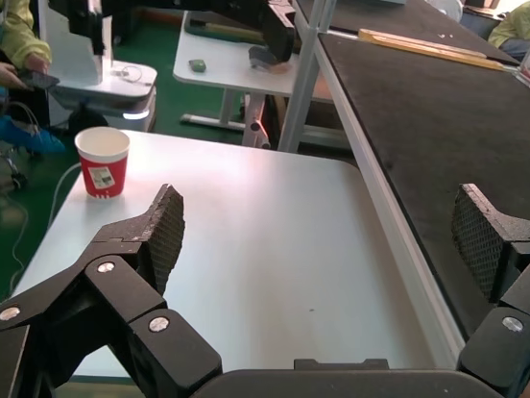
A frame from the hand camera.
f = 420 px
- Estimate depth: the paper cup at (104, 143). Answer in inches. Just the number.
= 26.7
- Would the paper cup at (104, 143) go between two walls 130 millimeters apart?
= yes
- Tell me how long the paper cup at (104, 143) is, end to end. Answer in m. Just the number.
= 0.119
